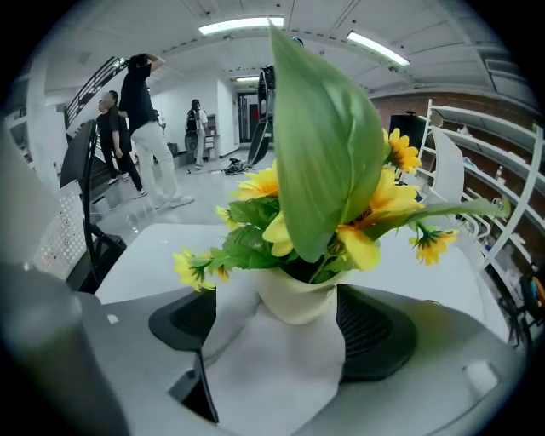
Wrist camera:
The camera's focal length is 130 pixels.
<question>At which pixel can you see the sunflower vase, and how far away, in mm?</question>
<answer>(294, 294), 107 mm</answer>
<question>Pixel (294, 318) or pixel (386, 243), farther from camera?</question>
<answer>Pixel (386, 243).</answer>
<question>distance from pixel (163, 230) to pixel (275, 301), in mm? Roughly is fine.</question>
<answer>295 mm.</answer>
